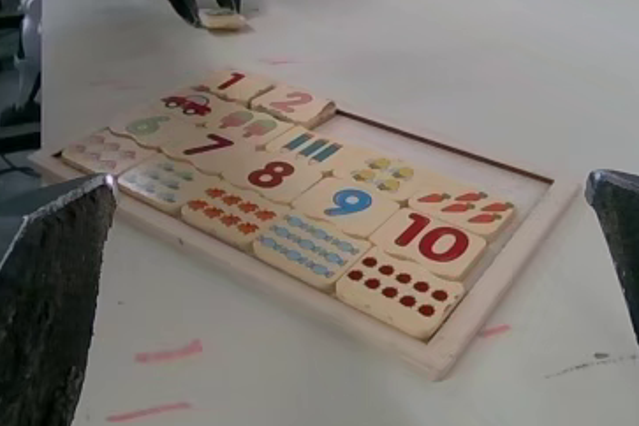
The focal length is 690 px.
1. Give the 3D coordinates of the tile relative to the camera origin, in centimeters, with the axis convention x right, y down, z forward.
(3.3, 4.4, 22.3)
